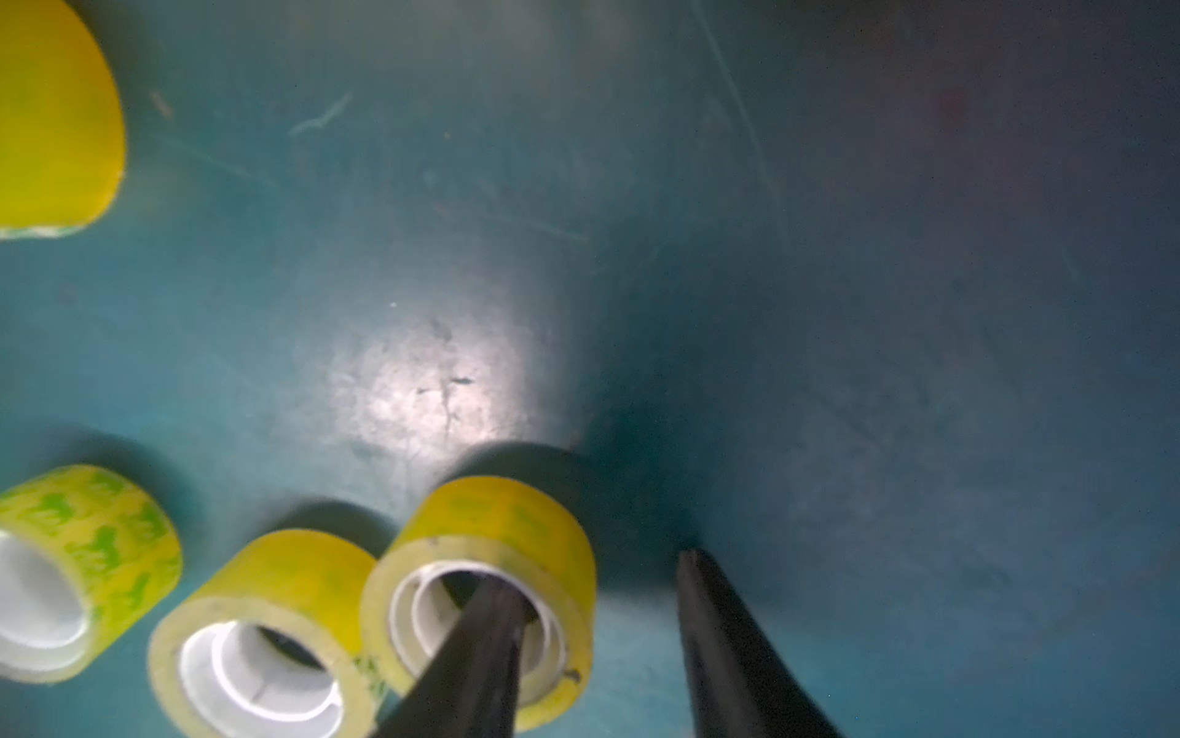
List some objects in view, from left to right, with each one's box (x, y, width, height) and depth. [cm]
1. yellow tape roll: [149, 530, 236, 208], 9.9 cm
2. yellow tape roll: [361, 477, 235, 254], 7.6 cm

